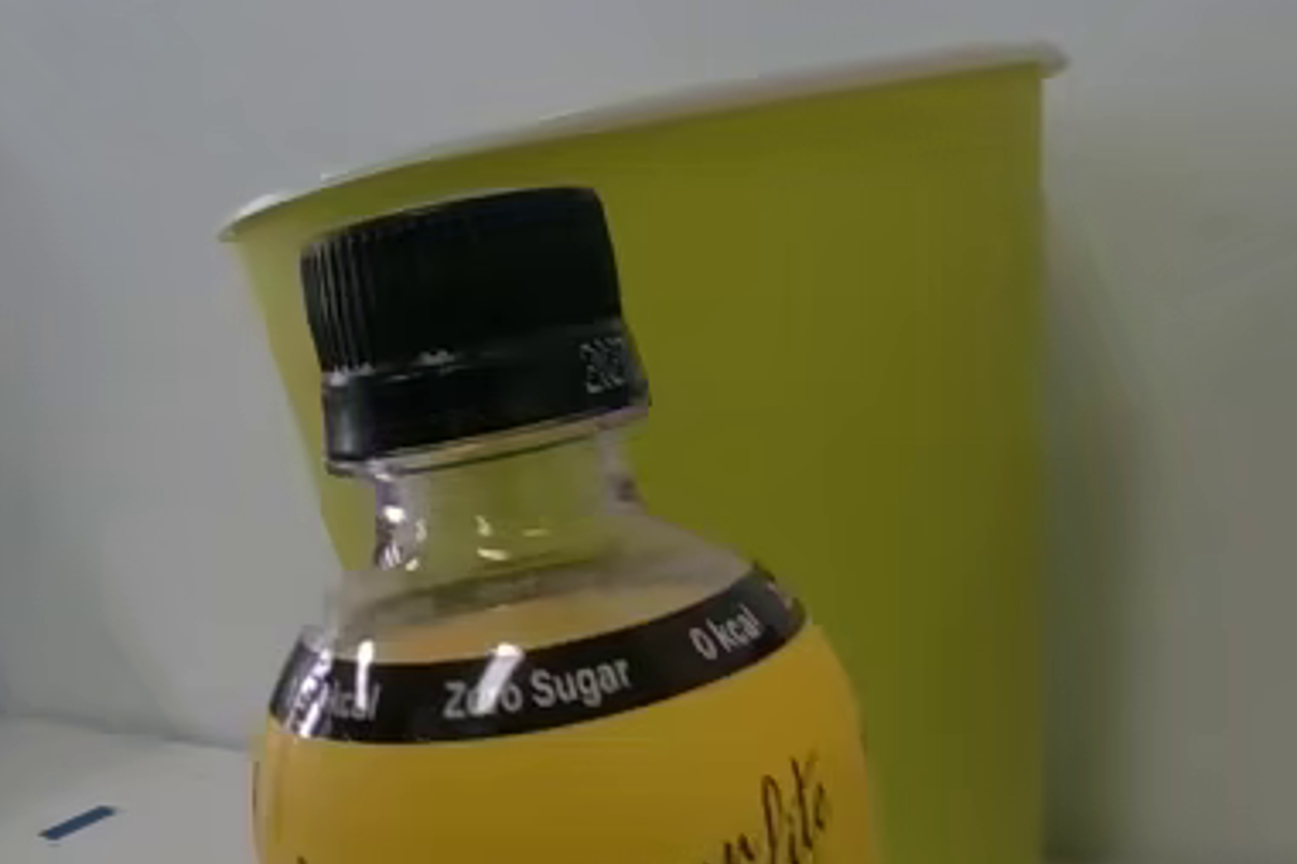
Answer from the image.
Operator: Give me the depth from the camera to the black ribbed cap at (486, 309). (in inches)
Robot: ~4.6 inches
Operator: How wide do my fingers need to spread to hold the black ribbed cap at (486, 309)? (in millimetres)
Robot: ~28 millimetres
